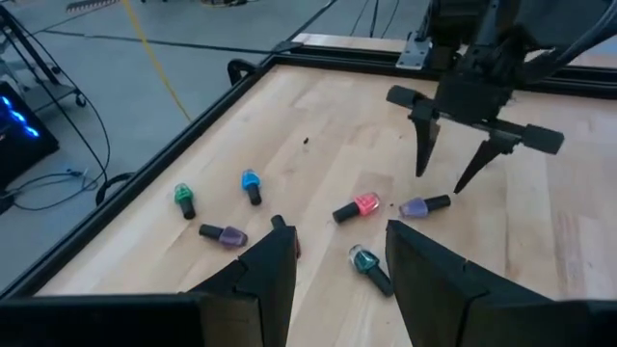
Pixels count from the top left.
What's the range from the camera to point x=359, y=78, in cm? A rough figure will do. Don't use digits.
Sixty-four centimetres

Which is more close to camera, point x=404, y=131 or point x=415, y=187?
Point x=415, y=187

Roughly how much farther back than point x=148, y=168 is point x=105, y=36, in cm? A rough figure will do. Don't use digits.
Three hundred eighteen centimetres

